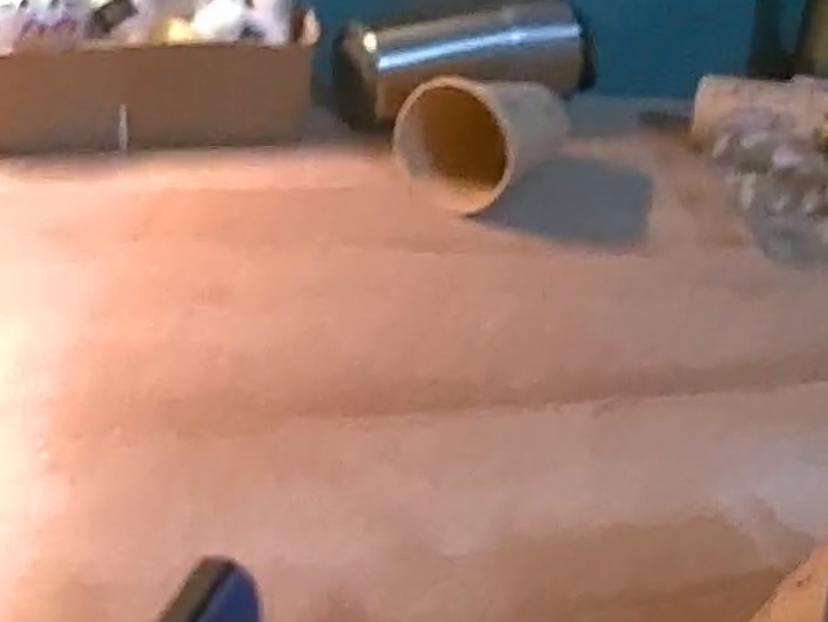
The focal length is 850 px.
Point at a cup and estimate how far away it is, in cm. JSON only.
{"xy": [468, 138], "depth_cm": 46.2}
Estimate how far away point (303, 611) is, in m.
0.24
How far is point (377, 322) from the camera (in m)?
0.35
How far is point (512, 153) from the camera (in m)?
0.43
